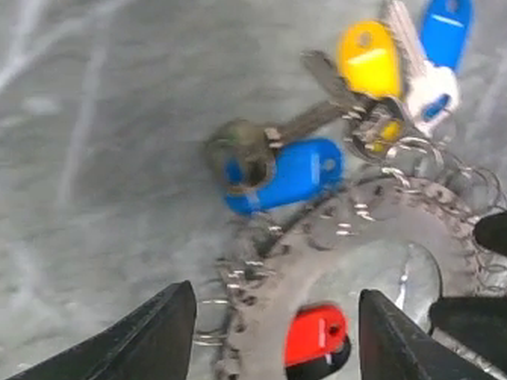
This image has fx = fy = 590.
Prompt: Could you work out how far sideways the hand needs to shift to line up with the yellow key at [368, 58] (millimetres)?
Response: 30 right

Prompt: Could you work out how far sideways the hand needs to shift to line up with the blue key at [292, 171] (millimetres)?
Response: 3 right

Prompt: Could you work out how far sideways the hand needs to shift to line up with the red key at [315, 338] (millimetres)?
Response: 13 right

Prompt: Along the direction of approach, how far does the blue key at [292, 171] lie ahead of the tips (millimetres)?
Response: 69

